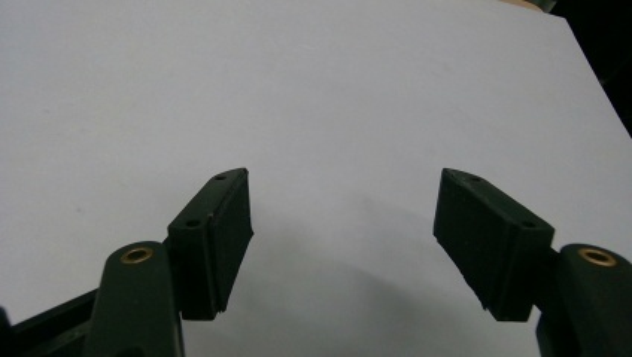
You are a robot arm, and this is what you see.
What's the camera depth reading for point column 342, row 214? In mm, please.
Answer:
131 mm.
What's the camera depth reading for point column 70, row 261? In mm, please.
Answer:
105 mm.
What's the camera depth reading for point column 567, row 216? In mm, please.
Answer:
148 mm.
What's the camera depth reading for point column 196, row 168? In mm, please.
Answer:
136 mm.
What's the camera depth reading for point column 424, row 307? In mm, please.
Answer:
112 mm.
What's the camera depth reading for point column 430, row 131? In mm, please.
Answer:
173 mm.
